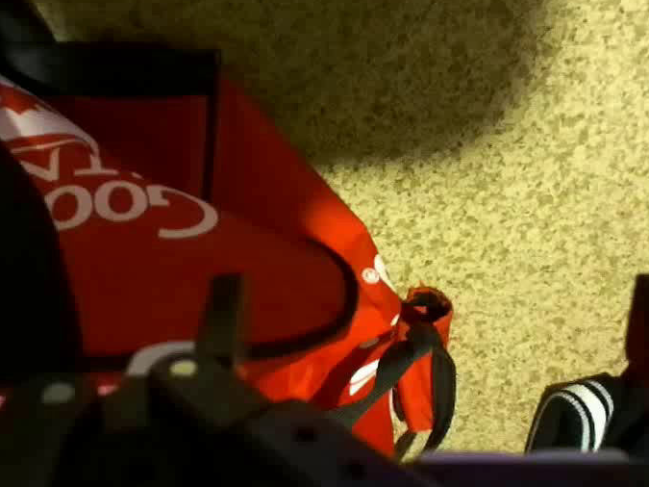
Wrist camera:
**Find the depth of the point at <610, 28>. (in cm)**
roughly 40.0 centimetres

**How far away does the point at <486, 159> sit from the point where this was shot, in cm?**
roughly 42.8 centimetres

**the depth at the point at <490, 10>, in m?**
roughly 0.381 metres

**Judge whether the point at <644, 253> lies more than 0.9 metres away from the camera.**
no

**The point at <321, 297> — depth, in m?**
roughly 0.236 metres

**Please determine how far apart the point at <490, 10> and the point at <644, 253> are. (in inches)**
roughly 8.5 inches

